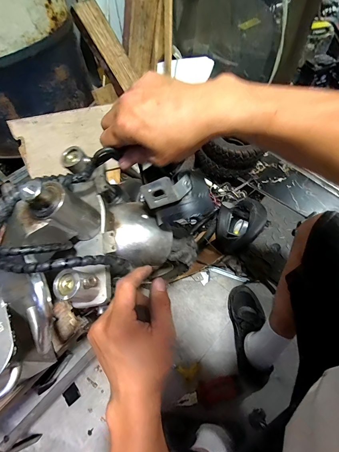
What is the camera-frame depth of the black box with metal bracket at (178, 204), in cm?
34.9
